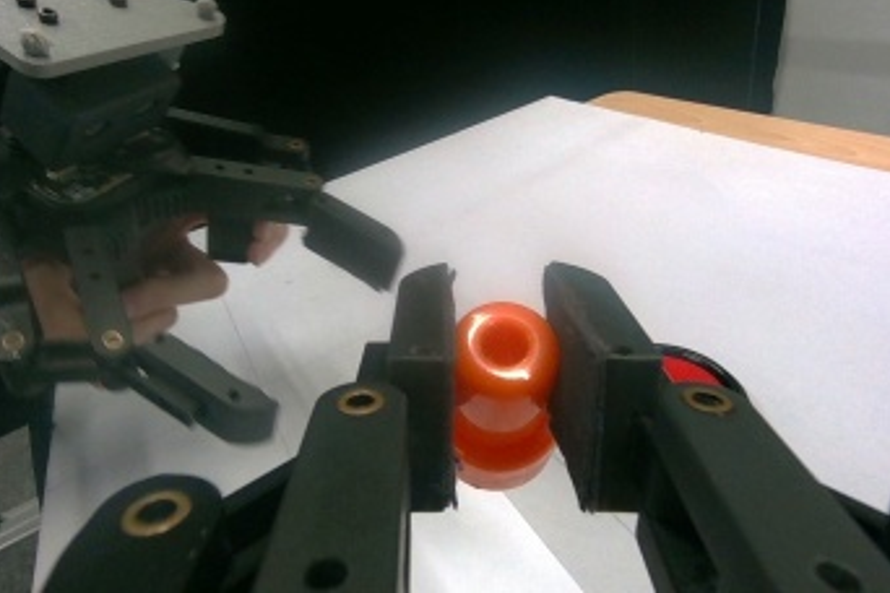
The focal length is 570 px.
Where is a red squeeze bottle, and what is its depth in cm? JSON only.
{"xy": [506, 365], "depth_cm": 9.2}
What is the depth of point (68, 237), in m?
0.16
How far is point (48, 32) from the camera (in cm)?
13.5
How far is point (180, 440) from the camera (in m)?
0.28
